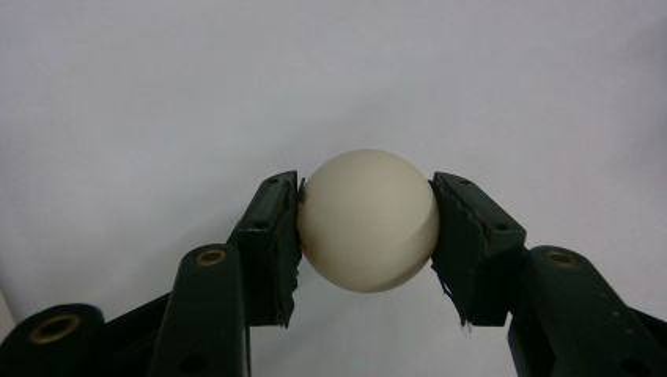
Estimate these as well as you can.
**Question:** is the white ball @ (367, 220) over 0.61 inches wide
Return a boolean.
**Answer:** True

